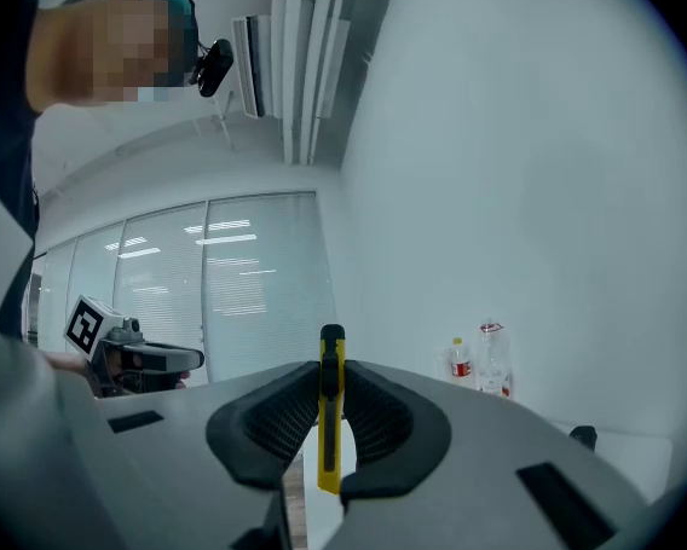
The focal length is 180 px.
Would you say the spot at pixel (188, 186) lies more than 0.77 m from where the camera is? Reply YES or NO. YES
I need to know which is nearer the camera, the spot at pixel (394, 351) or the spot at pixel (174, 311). spot at pixel (394, 351)
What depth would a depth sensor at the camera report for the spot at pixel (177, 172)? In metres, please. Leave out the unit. 1.50
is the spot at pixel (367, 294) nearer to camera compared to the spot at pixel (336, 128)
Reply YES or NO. YES
